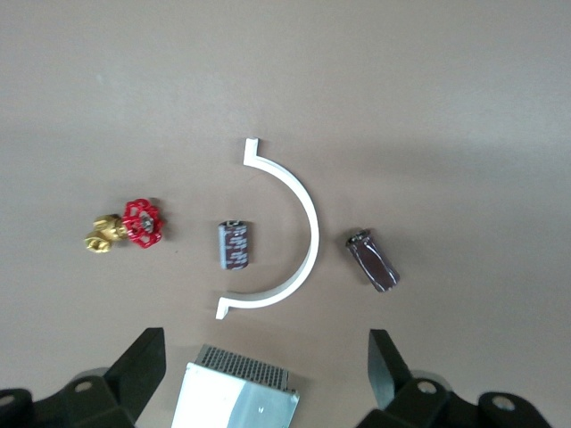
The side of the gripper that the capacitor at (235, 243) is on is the left.
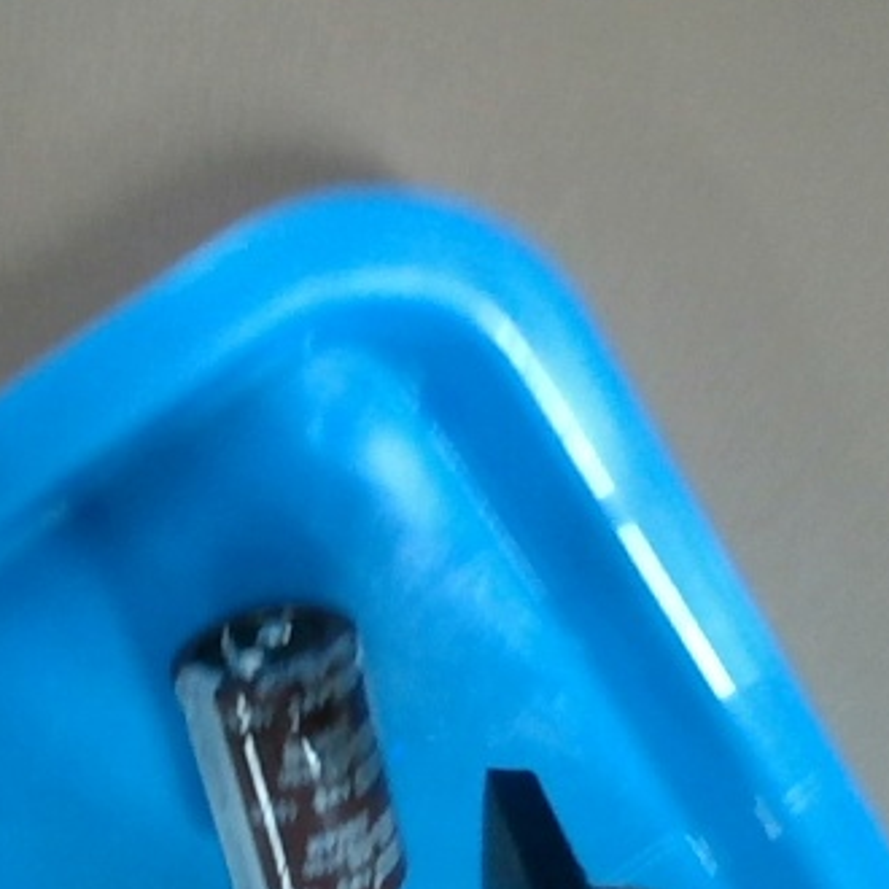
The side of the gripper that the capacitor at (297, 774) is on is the right.
